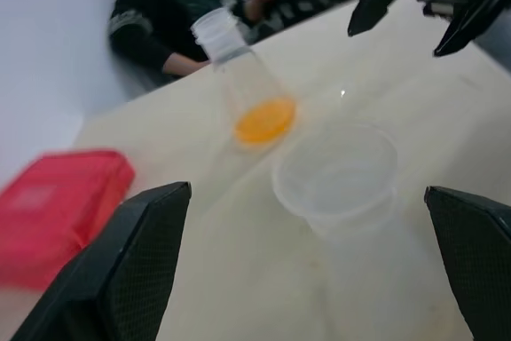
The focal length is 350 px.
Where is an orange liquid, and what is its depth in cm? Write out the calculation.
Position in the image: (269, 120)
Edges: (236, 137), (295, 107)
Apparent size = √((295 - 236)² + (137 - 107)²) = 66 px
Actual size ≈ 9.5 cm
Distance from the camera = focal length × actual size / apparent size = 350 × 9.5 / 66 = 50.4 cm
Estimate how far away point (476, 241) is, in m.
0.077
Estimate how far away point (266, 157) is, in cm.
44.5
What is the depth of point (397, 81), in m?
0.447
